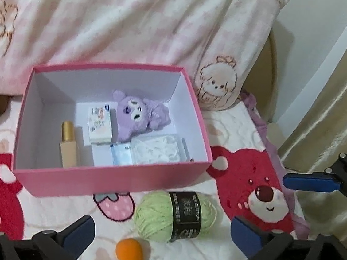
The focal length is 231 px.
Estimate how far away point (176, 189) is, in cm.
40.9
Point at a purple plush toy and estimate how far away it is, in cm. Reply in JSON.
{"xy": [138, 114], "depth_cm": 41.9}
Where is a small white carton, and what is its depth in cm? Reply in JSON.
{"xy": [100, 124], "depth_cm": 40.7}
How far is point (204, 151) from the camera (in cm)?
34.9
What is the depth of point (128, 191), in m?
0.379
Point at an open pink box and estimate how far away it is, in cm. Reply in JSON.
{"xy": [112, 181], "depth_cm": 32.9}
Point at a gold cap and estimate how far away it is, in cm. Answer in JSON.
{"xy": [67, 130], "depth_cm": 38.0}
